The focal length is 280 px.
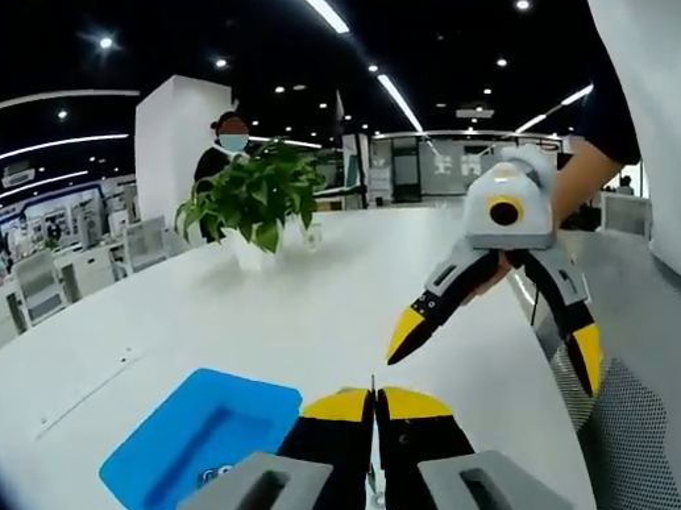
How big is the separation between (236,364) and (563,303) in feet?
1.195

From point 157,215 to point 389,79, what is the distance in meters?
3.851

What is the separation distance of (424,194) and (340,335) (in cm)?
548.7

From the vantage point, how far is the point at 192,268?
2.717 feet

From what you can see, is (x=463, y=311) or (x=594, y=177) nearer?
(x=594, y=177)

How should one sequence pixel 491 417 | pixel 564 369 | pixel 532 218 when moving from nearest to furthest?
pixel 532 218
pixel 491 417
pixel 564 369

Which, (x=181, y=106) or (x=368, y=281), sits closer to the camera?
(x=368, y=281)

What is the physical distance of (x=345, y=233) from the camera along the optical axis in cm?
108.7

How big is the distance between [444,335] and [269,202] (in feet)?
1.547

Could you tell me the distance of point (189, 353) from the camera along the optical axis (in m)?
0.354

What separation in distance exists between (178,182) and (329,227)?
2419mm

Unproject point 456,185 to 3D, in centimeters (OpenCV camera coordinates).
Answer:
(232.4, -144.4, 518.3)

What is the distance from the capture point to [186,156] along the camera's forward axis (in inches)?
109.39

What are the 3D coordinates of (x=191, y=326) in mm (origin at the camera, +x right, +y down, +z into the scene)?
(-272, 124, 440)

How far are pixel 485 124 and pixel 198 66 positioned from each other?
5.347m

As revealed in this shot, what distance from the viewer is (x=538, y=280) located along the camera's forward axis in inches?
7.12

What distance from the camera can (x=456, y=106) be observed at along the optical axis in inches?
188.44

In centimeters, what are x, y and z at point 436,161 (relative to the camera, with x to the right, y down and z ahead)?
(191.3, -192.4, 519.4)

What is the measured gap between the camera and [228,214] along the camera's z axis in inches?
23.84

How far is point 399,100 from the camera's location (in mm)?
4552

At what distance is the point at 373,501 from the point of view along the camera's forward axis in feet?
0.457

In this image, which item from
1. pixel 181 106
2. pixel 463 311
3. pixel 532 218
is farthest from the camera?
pixel 181 106

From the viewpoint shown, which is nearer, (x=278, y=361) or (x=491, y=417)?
(x=491, y=417)
